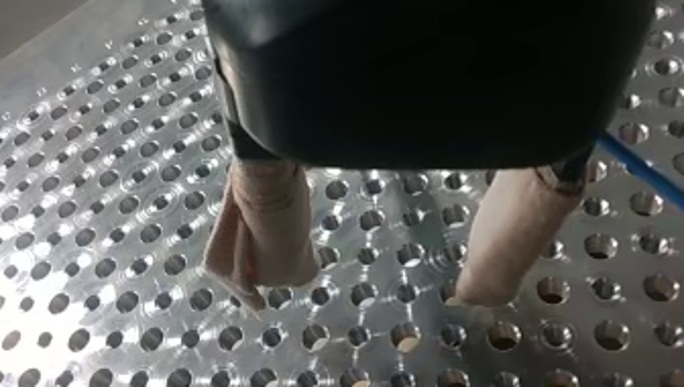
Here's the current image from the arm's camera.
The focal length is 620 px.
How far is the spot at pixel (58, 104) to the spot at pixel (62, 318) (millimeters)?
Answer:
about 122 mm
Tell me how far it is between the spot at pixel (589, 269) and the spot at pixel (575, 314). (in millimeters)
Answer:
about 15 mm
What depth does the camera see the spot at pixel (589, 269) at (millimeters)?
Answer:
about 177 mm
